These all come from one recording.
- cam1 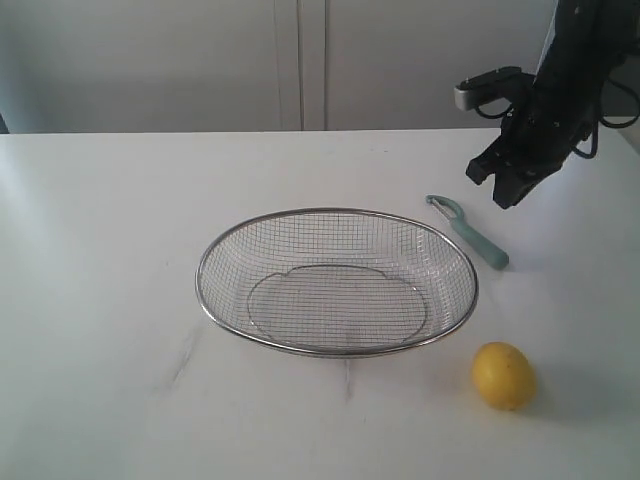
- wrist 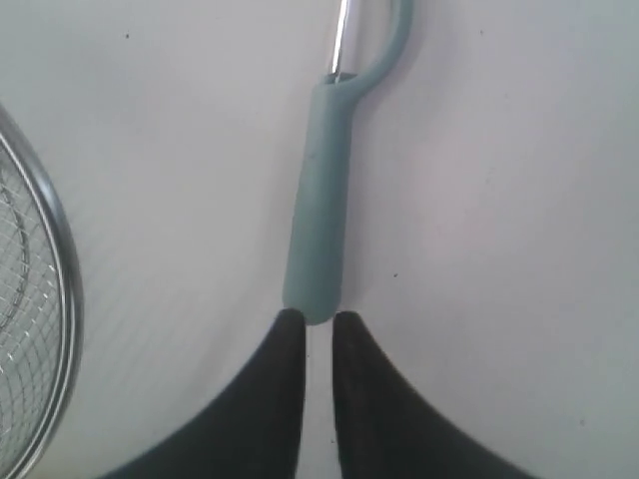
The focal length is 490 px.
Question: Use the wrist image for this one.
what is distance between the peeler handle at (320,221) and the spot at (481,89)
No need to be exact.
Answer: roughly 3in

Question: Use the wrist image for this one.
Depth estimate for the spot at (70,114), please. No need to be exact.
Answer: roughly 8in

